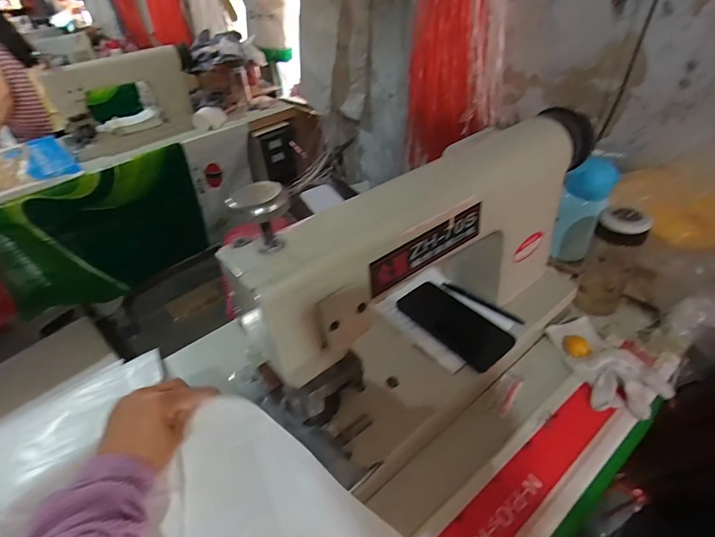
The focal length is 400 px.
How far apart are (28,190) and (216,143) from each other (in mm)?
650

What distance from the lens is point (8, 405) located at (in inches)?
52.63

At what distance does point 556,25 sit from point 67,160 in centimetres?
159.3

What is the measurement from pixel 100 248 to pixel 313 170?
92.5cm

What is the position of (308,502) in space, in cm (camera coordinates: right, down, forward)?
(-5.0, 24.0, 41.1)

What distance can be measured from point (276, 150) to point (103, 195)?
705 mm

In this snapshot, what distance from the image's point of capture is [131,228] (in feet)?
5.269

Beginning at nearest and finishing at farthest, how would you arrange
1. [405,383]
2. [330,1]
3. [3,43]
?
1. [405,383]
2. [330,1]
3. [3,43]

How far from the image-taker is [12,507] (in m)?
0.316

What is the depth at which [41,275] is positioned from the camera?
149.7 cm

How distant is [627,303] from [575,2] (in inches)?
26.79

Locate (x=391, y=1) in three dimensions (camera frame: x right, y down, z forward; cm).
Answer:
(10.5, -82.5, 124.2)

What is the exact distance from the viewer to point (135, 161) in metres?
1.475

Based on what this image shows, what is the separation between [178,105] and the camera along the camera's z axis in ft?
5.429

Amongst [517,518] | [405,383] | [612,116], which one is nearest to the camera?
[517,518]

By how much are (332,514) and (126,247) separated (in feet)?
5.146

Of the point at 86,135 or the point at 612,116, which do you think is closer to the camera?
the point at 612,116

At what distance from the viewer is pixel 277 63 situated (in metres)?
2.159

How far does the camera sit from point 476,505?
443 millimetres

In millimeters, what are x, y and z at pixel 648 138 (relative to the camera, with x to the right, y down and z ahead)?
(628, -280, 866)

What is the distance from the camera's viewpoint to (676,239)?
100.0cm

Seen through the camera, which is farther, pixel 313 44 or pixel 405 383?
pixel 313 44

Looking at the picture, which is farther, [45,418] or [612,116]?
[612,116]
